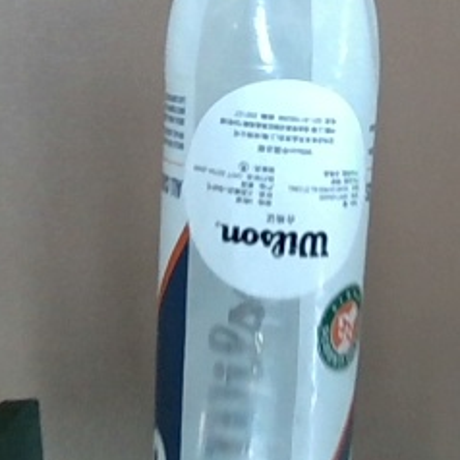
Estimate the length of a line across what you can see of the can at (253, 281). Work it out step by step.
Real span ≈ 6.8 cm
Endpoints: (161, 278), (361, 285)
Span in the image = sqrt((361 - 161)^2 + (285 - 278)^2) = 200 px
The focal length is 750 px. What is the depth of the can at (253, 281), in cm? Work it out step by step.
Depth = focal length * real span / span in the image = 750 * 6.8 / 200 = 25.5 cm
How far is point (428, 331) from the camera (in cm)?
33.3
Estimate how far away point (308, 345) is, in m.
0.244
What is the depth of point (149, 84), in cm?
28.8
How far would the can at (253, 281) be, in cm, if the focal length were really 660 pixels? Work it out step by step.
Depth = focal length * real span / span in the image = 660 * 6.8 / 200 = 22.4 cm
